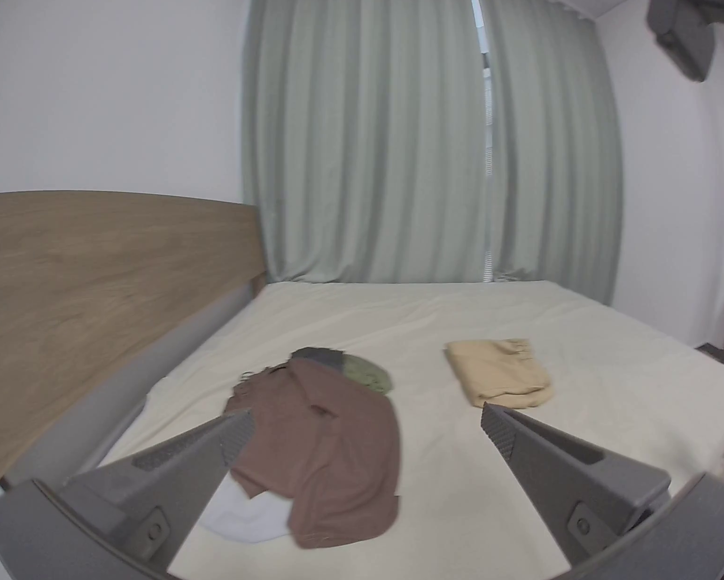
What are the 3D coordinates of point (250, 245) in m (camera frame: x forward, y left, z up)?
(1.214, 0.593, 0.234)

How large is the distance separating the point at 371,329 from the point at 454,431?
47.2 centimetres

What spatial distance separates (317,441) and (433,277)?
1360 millimetres

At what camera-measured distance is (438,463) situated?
347 millimetres

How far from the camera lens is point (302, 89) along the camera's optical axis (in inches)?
45.12

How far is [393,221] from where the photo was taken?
1429 millimetres

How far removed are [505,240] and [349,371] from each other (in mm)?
1469

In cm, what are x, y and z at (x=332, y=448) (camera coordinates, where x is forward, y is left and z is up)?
(32.5, 4.4, -23.7)

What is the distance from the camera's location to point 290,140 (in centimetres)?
122.5

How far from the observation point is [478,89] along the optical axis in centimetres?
117.8

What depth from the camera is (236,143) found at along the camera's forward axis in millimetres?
1124

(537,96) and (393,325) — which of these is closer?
(393,325)

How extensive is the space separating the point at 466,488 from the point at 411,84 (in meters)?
1.784

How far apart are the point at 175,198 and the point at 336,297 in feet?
2.651

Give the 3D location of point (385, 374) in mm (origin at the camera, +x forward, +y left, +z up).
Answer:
(564, -57, -201)

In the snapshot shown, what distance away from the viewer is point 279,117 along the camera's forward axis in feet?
3.891

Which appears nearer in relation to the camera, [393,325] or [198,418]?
[198,418]

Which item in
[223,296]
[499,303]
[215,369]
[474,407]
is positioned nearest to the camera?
[474,407]

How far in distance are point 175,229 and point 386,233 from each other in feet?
3.599

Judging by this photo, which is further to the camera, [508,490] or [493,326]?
[493,326]

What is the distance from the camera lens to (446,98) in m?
1.202

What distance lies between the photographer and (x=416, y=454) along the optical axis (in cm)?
37.1

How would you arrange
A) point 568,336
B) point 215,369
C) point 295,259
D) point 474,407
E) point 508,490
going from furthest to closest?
point 295,259 → point 568,336 → point 215,369 → point 474,407 → point 508,490
